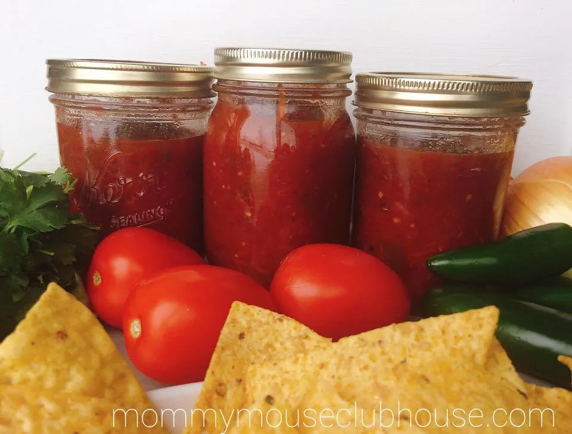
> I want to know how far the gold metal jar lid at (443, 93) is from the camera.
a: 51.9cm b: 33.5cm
b
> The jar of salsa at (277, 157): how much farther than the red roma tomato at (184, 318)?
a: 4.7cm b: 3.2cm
a
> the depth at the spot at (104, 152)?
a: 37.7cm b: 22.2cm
a
